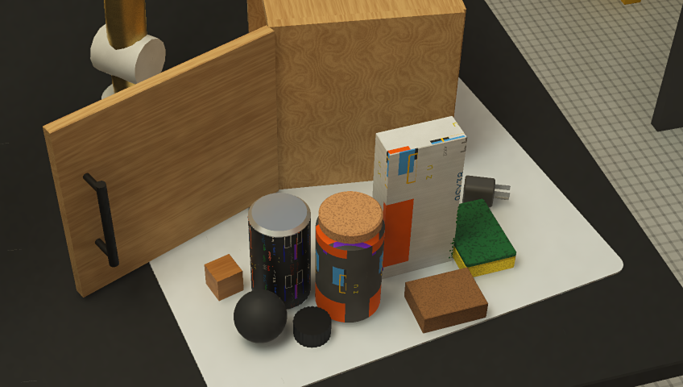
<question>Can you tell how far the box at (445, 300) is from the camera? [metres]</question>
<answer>1.21 metres</answer>
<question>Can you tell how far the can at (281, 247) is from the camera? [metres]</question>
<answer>1.16 metres</answer>
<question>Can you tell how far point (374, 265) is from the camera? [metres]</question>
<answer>1.17 metres</answer>
